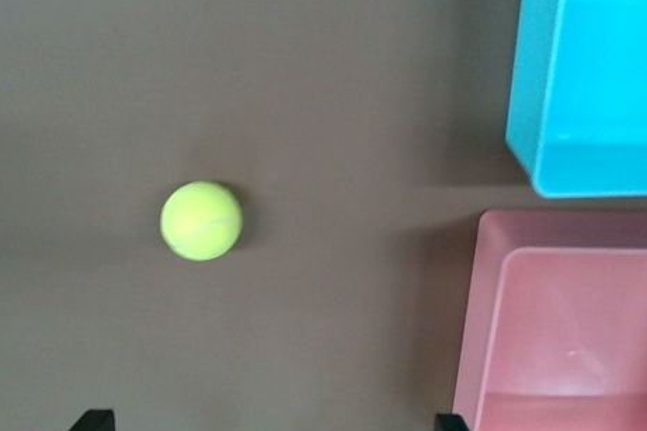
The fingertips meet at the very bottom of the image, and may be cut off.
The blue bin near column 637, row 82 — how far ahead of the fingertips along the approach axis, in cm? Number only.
30.1

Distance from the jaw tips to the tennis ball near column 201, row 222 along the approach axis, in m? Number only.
0.284

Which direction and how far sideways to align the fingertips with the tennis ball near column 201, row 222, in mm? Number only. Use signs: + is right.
-79

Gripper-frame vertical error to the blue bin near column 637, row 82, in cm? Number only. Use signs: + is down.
-14.7

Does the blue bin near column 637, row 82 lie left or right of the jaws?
right

